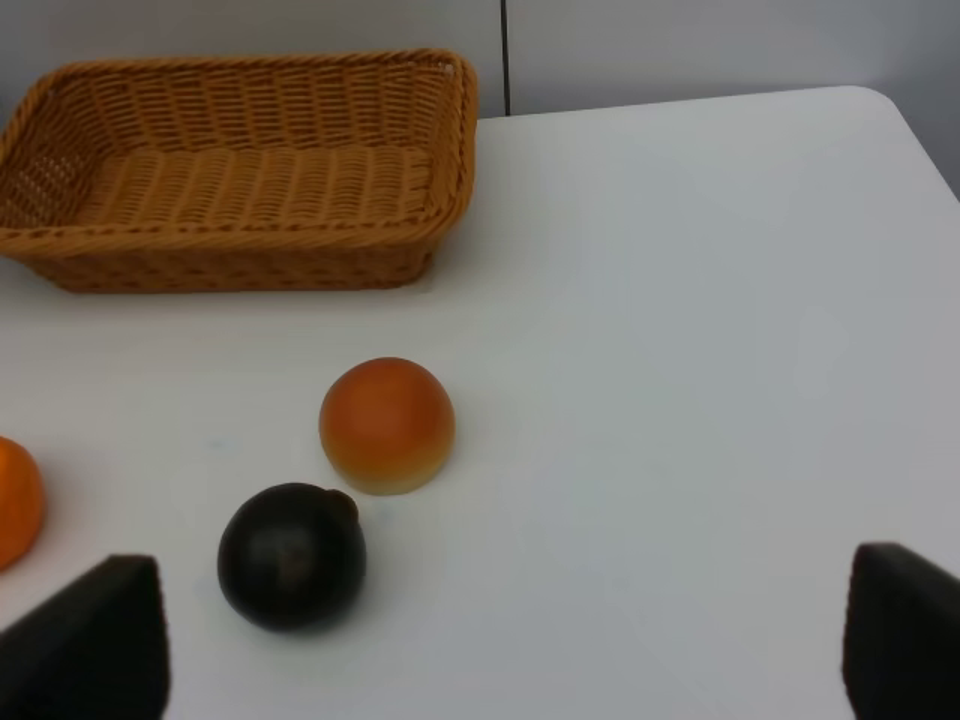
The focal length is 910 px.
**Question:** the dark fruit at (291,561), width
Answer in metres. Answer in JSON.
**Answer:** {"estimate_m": 0.060}

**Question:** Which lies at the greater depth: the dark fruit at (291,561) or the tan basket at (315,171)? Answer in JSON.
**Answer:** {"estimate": "tan basket"}

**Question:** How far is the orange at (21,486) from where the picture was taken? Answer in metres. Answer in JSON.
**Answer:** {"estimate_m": 0.420}

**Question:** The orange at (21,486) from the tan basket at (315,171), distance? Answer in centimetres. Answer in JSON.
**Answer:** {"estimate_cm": 31.2}

